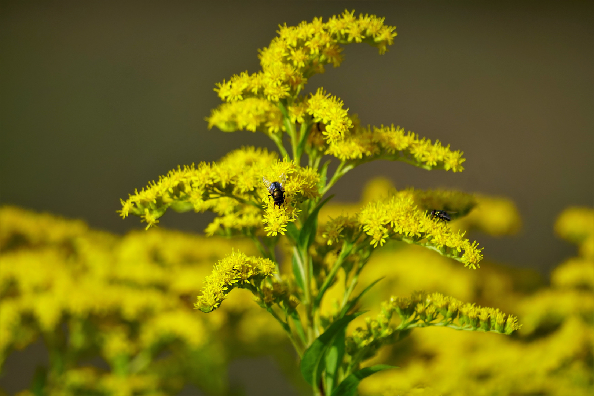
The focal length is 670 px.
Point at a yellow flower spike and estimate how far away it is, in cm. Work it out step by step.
Pixel: (417, 226)
Edge pixels: (361, 209), (481, 248)
Size in pixels = sqrt((481 - 361)^2 + (248 - 209)^2) = 126 px
Actual size ≈ 3.0 cm
Distance from the camera = focal length * actual size / size in pixels = 670 * 3.0 / 126 = 16.0 cm
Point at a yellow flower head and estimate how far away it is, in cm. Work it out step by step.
Pixel: (228, 191)
Edge pixels: (121, 202), (318, 186)
Size in pixels = sqrt((318 - 121)^2 + (202 - 186)^2) = 198 px
Actual size ≈ 4.9 cm
Distance from the camera = focal length * actual size / size in pixels = 670 * 4.9 / 198 = 16.6 cm
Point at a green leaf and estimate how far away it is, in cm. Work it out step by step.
Pixel: (321, 348)
Edge pixels: (303, 377), (357, 312)
Size in pixels = sqrt((357 - 303)^2 + (377 - 312)^2) = 85 px
Actual size ≈ 2.0 cm
Distance from the camera = focal length * actual size / size in pixels = 670 * 2.0 / 85 = 15.8 cm
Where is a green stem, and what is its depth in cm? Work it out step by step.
Pixel: (334, 271)
Edge pixels: (314, 306), (349, 243)
Size in pixels = sqrt((349 - 314)^2 + (306 - 243)^2) = 72 px
Actual size ≈ 1.9 cm
Distance from the camera = focal length * actual size / size in pixels = 670 * 1.9 / 72 = 17.7 cm
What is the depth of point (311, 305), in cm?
17.7
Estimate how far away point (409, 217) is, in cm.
16.1
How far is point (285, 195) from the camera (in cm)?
15.1
